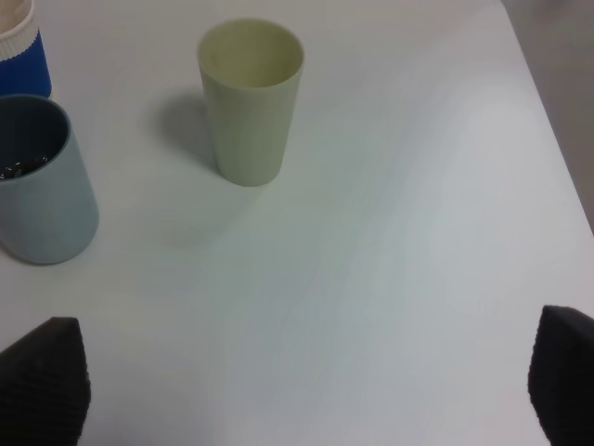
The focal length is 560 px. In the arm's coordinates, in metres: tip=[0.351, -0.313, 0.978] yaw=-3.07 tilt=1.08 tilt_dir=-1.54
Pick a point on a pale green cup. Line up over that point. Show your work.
Pale green cup: at (251, 98)
Where the gripper would land: below the picture
Offset right in the picture ≈ -0.021 m
Offset up in the picture ≈ 0.235 m
Picture right, in the arm's axes = (cos(yaw), sin(yaw)) = (cos(-3.07), sin(-3.07)) = (-0.997, -0.072)
Picture up, in the arm's axes = (-sin(yaw), cos(yaw)) = (0.072, -0.997)
Move = offset right * picture right + offset up * picture up = -0.021 * (-0.997, -0.072) + 0.235 * (0.072, -0.997) = (0.038, -0.233) m
New position = tip + move = (0.351, -0.313) + (0.038, -0.233) = (0.389, -0.546) m
Distance to move = sqrt(0.038^2 + (-0.233)^2) = 0.236 m
Lined up before the move (within 0.02 m)? 0.236 >= 0.02, so no
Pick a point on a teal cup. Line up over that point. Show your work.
Teal cup: at (42, 182)
Where the gripper would land: below the picture
Offset right in the picture ≈ -0.137 m
Offset up in the picture ≈ 0.170 m
Picture right, in the arm's axes = (cos(yaw), sin(yaw)) = (cos(-3.07), sin(-3.07)) = (-0.997, -0.072)
Picture up, in the arm's axes = (-sin(yaw), cos(yaw)) = (0.072, -0.997)
Move = offset right * picture right + offset up * picture up = -0.137 * (-0.997, -0.072) + 0.170 * (0.072, -0.997) = (0.149, -0.160) m
New position = tip + move = (0.351, -0.313) + (0.149, -0.160) = (0.500, -0.473) m
Distance to move = sqrt(0.149^2 + (-0.160)^2) = 0.219 m
Lined up before the move (within 0.02 m)? 0.219 >= 0.02, so no
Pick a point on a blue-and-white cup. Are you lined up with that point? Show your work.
Blue-and-white cup: at (19, 52)
Where the gripper would land: below the picture
Offset right in the picture ≈ -0.195 m
Offset up in the picture ≈ 0.313 m
Picture right, in the arm's axes = (cos(yaw), sin(yaw)) = (cos(-3.07), sin(-3.07)) = (-0.997, -0.072)
Picture up, in the arm's axes = (-sin(yaw), cos(yaw)) = (0.072, -0.997)
Move = offset right * picture right + offset up * picture up = -0.195 * (-0.997, -0.072) + 0.313 * (0.072, -0.997) = (0.217, -0.298) m
New position = tip + move = (0.351, -0.313) + (0.217, -0.298) = (0.568, -0.611) m
Distance to move = sqrt(0.217^2 + (-0.298)^2) = 0.369 m
Lined up (within 0.02 m)? 0.369 >= 0.02, so no
